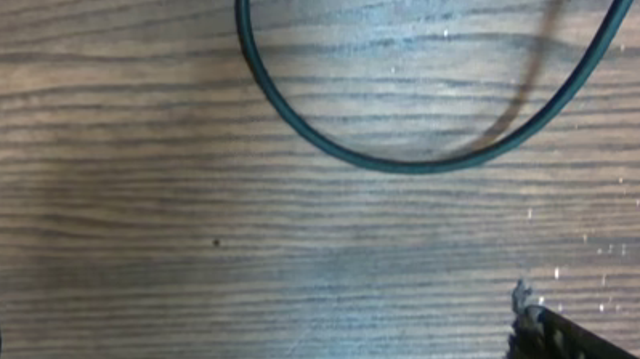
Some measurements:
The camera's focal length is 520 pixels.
Comparing how far the spot at column 329, row 343 and the spot at column 5, row 16 are from the camera, the farther is the spot at column 329, row 343.
The camera sees the spot at column 421, row 98 at a depth of seventeen centimetres.
As the crow flies, the spot at column 5, row 16 to the spot at column 299, row 265 is twelve centimetres.
The distance from the camera to the spot at column 344, row 37 is sixteen centimetres.
In camera coordinates, the spot at column 222, row 223 has a depth of seventeen centimetres.
